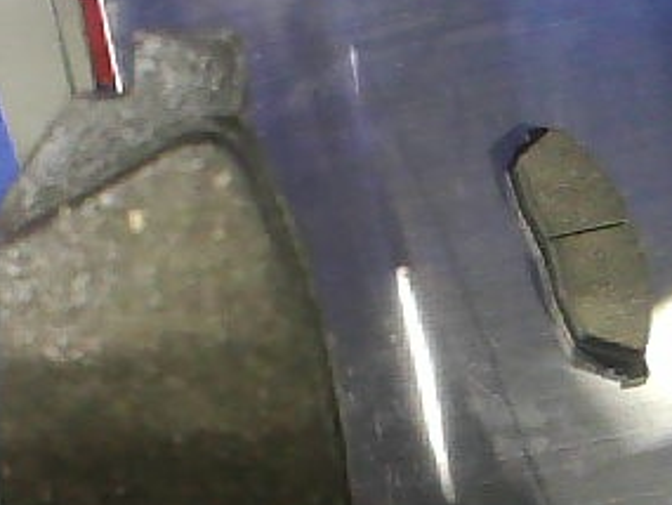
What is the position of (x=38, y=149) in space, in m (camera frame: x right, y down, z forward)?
(-0.031, -0.011, 0.118)

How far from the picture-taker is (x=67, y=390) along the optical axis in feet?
0.343

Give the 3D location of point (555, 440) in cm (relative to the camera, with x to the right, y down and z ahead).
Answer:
(7.6, 6.6, 42.0)

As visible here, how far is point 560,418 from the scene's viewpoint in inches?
16.72

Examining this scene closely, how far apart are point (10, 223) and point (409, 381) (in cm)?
33.4

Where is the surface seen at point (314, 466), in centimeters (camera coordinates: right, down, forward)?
(-0.2, 2.0, 10.7)

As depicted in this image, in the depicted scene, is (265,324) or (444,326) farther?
(444,326)

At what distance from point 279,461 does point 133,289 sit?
2.1cm

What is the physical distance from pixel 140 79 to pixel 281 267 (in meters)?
0.027

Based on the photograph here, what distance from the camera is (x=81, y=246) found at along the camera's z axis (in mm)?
106

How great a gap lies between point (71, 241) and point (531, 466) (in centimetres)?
33.2

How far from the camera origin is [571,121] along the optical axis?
0.485 m

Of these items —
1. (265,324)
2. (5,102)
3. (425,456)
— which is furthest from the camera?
(5,102)

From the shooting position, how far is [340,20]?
1.672ft

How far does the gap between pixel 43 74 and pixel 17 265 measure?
2.014 ft

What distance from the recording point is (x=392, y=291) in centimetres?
45.3

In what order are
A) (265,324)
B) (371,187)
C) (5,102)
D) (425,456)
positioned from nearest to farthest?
(265,324)
(425,456)
(371,187)
(5,102)

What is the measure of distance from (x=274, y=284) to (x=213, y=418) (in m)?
0.014

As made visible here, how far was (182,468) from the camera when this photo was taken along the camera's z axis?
0.106 m

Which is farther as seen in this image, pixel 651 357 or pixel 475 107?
pixel 475 107

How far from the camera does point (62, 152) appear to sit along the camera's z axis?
0.373ft

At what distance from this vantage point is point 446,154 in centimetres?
48.0

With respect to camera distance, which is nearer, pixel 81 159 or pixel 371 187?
pixel 81 159
